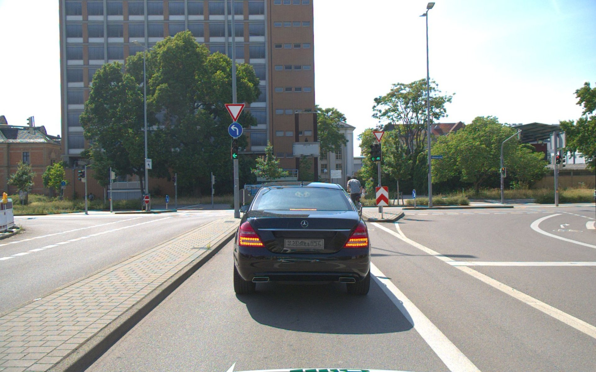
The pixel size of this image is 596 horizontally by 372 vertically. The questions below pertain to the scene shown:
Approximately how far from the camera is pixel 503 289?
289 inches

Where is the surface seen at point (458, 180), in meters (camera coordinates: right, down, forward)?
(19.09, -0.27, 61.72)

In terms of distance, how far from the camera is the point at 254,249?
6.01 metres

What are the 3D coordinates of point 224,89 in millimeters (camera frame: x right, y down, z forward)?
(-9329, -10704, 60017)

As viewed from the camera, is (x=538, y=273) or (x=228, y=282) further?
(x=538, y=273)

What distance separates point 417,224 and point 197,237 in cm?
912

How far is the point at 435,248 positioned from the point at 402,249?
88cm

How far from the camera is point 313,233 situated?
6.02 m

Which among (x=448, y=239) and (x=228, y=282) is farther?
(x=448, y=239)

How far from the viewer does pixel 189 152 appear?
58.7m

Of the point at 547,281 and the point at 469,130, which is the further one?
the point at 469,130

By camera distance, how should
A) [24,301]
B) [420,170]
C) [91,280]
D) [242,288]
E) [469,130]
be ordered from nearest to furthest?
[242,288] → [24,301] → [91,280] → [469,130] → [420,170]

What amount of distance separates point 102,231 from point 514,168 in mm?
51841

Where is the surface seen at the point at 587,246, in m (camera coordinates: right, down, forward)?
(7.06, 1.50, 12.43)

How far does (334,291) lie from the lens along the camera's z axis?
6.71 metres

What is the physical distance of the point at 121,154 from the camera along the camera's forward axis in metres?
58.8

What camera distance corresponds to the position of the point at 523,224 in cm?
1825

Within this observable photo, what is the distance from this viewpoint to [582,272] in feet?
28.7

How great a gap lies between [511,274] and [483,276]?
602 millimetres

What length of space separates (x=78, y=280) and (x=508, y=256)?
8434 mm

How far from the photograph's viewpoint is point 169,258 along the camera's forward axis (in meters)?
9.44

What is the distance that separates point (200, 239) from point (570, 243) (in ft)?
31.1

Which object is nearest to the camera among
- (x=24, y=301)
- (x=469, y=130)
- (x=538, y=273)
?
(x=24, y=301)
